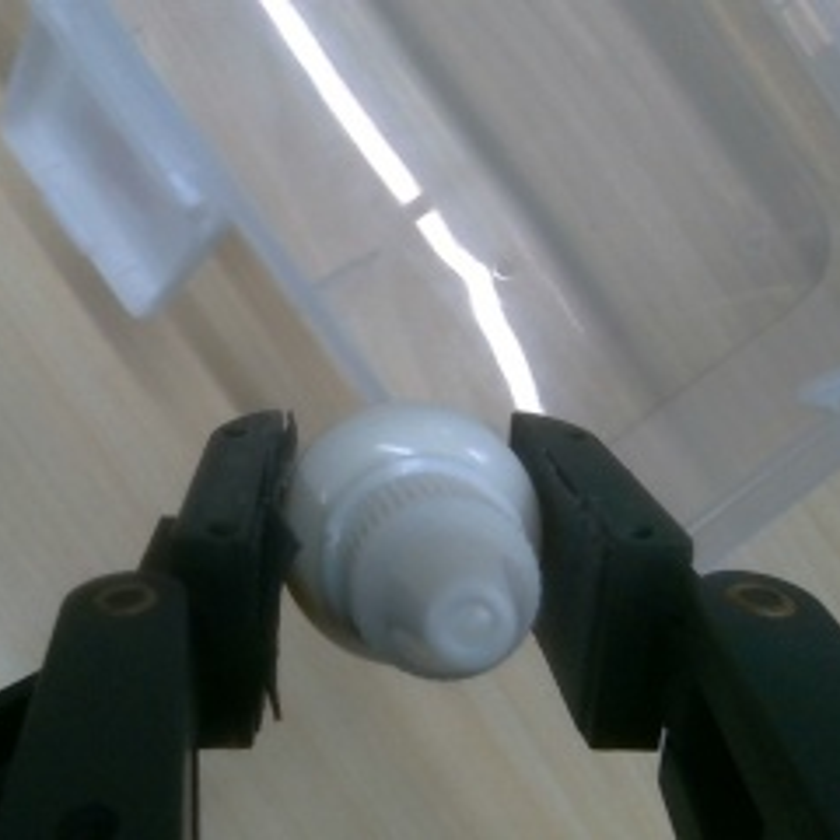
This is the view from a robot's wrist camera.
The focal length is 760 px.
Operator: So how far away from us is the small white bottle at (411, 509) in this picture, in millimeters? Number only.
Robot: 76
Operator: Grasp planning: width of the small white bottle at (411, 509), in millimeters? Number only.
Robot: 25
